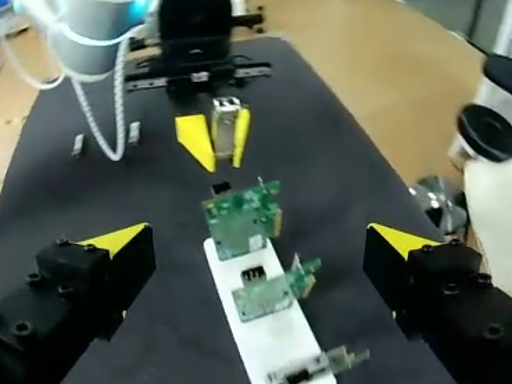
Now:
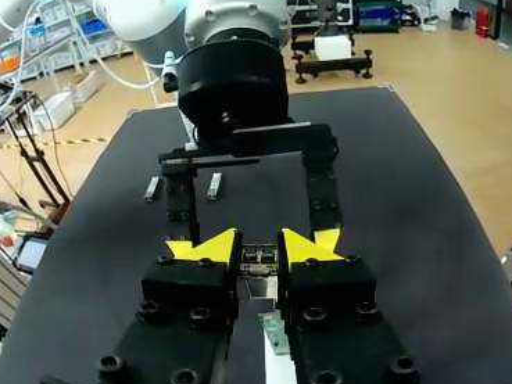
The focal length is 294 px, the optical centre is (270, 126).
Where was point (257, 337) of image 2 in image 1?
[201, 255]
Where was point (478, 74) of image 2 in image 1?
[371, 25]
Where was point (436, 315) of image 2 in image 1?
[348, 215]
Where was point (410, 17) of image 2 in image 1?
out of view
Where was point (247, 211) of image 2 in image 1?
[168, 151]
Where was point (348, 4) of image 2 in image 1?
out of view
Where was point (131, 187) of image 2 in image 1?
[58, 151]
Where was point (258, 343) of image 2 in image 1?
[203, 259]
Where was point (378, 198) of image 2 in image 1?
[279, 128]
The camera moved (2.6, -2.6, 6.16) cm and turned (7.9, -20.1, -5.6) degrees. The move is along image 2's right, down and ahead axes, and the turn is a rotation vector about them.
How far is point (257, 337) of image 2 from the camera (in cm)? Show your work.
Match in image 1: (201, 255)
Lens distortion: too large to triangulate
Depth by eye ≈ 25.3 cm
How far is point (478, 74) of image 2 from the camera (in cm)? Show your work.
Match in image 1: (371, 25)
Lens distortion: too large to triangulate
Depth by eye ≈ 226.8 cm
